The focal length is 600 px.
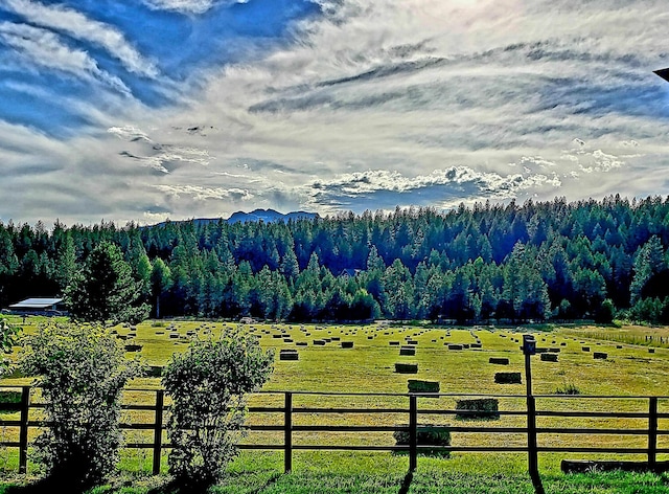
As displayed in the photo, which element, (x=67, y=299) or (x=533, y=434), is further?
(x=67, y=299)

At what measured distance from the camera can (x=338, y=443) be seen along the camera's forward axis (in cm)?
1652

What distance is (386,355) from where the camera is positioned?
4316cm

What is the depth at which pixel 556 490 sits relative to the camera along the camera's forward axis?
10.1 metres

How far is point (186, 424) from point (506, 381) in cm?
2323

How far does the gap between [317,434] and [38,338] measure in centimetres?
891

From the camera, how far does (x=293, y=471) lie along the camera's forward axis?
11.2 meters

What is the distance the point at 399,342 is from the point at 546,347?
1275cm

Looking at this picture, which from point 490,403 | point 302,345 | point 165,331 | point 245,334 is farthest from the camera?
point 165,331

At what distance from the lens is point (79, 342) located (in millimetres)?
10672

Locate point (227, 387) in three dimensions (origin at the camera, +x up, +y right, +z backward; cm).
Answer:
(-241, -184, -1030)

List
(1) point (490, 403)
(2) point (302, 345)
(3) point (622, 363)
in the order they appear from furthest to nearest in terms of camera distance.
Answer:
(2) point (302, 345) > (3) point (622, 363) > (1) point (490, 403)

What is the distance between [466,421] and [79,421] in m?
13.8

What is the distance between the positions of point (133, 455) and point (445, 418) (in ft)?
37.0

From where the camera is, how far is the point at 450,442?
16109mm

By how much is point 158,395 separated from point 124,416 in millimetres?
745

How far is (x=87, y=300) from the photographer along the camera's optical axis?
44.2 metres

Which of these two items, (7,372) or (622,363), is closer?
(7,372)

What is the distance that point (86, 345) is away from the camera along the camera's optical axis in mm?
10641

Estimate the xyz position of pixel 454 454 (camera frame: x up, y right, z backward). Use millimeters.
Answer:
(-5114, 2950, -14797)

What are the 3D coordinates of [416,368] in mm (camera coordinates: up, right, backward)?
(-6688, 4506, -32969)

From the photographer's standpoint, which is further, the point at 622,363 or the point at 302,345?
the point at 302,345

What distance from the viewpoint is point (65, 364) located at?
33.9ft
